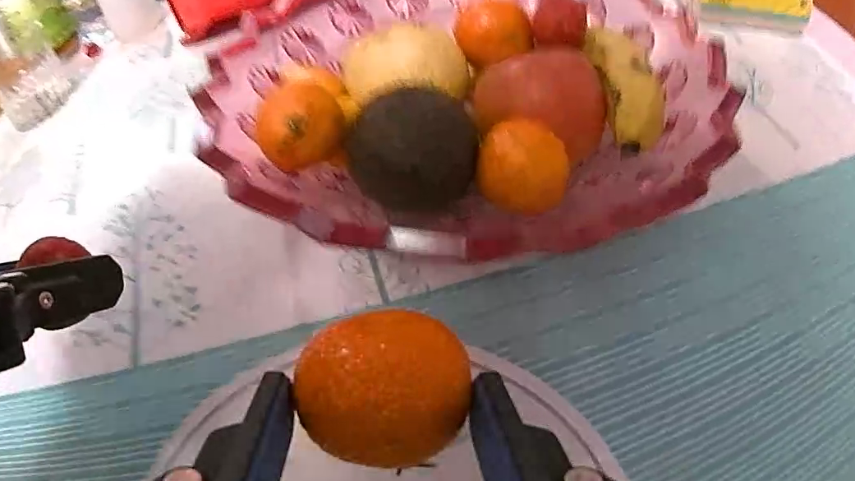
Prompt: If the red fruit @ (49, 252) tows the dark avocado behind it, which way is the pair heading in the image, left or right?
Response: left

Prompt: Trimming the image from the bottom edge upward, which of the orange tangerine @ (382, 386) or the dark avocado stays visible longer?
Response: the dark avocado

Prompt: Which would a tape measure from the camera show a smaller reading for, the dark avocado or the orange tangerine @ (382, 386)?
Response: the orange tangerine

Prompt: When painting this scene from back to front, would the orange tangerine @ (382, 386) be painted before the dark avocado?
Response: no

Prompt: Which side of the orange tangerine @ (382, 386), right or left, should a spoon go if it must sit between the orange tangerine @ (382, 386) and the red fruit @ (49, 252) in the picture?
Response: left

